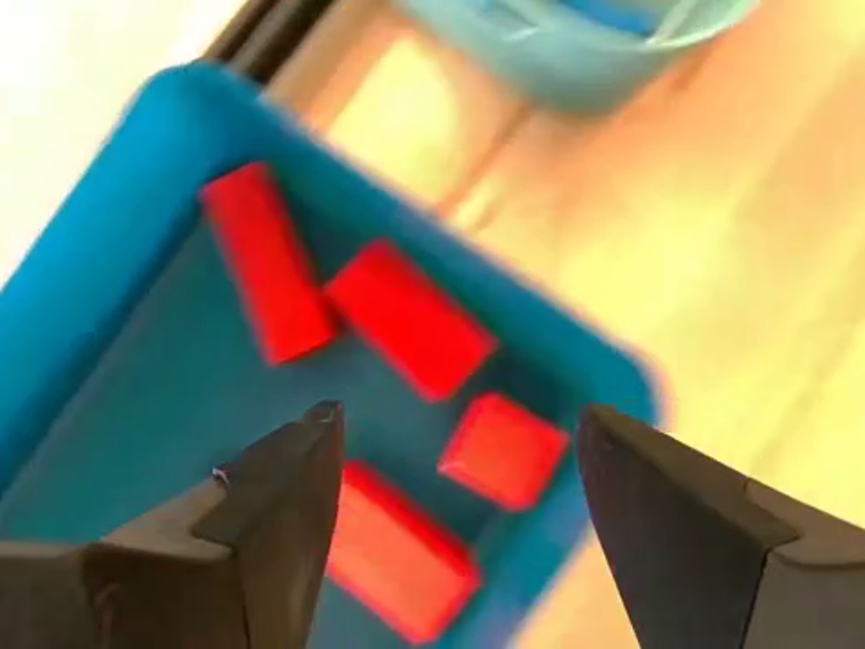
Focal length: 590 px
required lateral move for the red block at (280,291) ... Left
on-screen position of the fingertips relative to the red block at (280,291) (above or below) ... Below
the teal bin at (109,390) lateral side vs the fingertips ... Left
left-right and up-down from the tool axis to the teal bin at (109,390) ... 0.137 m left, 0.048 m down
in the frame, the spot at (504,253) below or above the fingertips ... Above
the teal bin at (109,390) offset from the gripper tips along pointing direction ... 0.117 m
